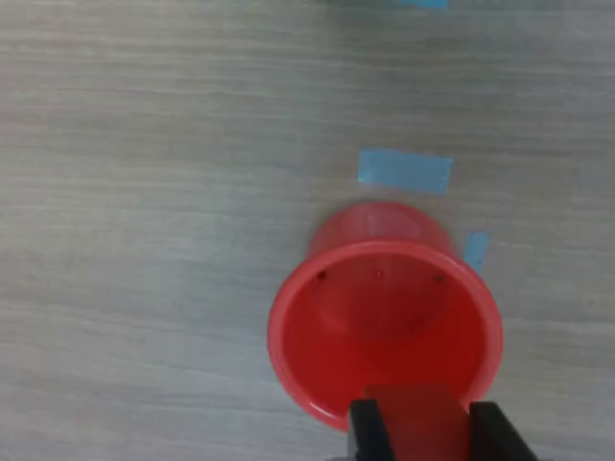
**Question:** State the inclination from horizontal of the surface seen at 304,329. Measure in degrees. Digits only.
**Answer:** 86

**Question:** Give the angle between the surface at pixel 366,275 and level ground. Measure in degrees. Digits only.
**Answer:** 1

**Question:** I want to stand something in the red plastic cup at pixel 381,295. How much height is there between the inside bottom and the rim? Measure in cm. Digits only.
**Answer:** 7

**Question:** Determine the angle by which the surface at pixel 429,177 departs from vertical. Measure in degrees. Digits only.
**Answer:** 89

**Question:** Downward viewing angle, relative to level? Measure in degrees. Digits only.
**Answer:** 67

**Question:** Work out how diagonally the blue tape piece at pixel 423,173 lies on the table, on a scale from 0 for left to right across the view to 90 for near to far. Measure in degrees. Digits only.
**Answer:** 8

